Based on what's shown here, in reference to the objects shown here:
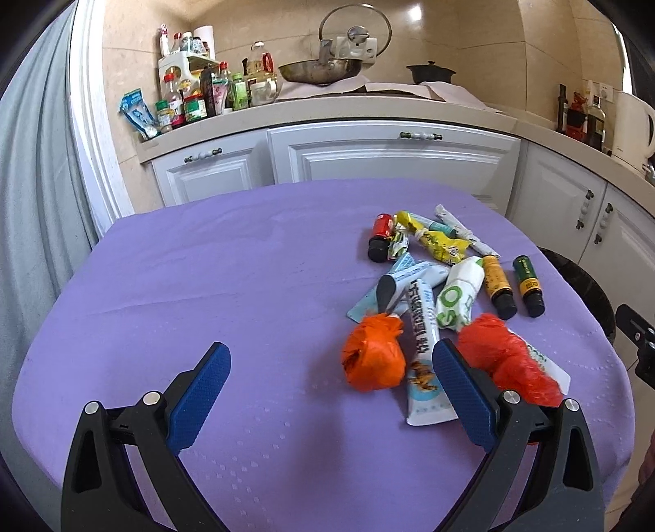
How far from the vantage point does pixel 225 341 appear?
0.622 feet

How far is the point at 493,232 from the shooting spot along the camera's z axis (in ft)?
0.96

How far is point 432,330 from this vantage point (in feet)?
0.49

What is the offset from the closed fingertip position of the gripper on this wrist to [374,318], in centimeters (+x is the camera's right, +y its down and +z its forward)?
(3.0, -0.5, 3.8)

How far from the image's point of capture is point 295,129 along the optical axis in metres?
0.54

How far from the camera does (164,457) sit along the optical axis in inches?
1.58

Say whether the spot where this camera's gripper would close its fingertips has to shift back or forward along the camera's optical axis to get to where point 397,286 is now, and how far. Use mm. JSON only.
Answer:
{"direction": "forward", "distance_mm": 41}

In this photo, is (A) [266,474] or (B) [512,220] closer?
(A) [266,474]

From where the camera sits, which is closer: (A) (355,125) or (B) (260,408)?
(B) (260,408)

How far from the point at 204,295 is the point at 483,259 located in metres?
0.29

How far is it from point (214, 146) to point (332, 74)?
0.45 meters

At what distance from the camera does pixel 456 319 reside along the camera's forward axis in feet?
0.56

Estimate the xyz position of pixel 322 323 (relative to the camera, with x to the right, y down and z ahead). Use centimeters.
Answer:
(-0.7, 4.0, 20.1)

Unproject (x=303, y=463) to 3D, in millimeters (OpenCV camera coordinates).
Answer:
(-16, 110, 116)

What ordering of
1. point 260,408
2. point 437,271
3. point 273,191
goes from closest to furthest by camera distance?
1. point 260,408
2. point 437,271
3. point 273,191

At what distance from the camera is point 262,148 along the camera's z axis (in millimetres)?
593

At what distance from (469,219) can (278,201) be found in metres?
0.30

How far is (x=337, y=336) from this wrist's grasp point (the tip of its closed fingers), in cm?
6.1

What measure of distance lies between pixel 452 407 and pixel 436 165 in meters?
0.67

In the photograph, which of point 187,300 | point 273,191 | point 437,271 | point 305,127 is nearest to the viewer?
point 437,271

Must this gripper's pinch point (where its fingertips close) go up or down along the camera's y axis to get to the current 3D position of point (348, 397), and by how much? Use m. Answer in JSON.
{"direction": "down", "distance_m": 0.045}

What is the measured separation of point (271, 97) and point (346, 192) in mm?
506

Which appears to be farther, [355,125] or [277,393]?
[355,125]

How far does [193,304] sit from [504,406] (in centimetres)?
25.6

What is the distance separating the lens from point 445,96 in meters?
0.56

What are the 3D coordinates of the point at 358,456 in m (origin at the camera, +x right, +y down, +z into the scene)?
(0.016, 0.106, 0.118)

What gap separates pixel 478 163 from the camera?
61.1 centimetres
